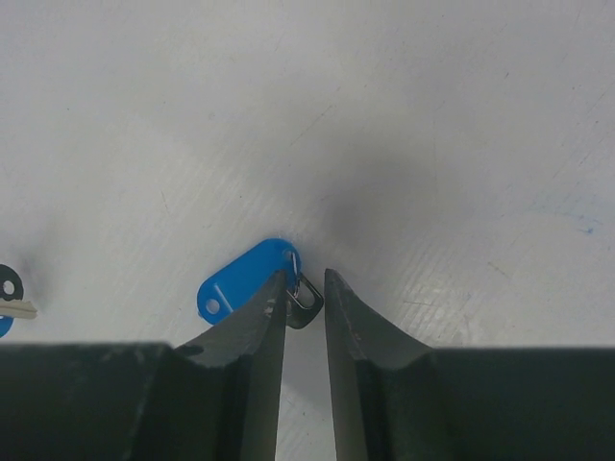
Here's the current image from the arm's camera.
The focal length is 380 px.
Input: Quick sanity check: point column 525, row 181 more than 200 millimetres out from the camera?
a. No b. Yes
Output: a
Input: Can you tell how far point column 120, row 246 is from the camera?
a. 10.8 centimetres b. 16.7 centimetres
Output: b
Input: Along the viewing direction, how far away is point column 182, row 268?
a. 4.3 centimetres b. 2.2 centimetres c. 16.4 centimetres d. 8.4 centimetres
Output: c
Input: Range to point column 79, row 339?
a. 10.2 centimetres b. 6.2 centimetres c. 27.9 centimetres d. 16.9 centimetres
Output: d
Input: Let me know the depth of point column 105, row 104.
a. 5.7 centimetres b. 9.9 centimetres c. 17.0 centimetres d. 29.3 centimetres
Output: c
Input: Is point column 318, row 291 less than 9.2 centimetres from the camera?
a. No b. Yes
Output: a
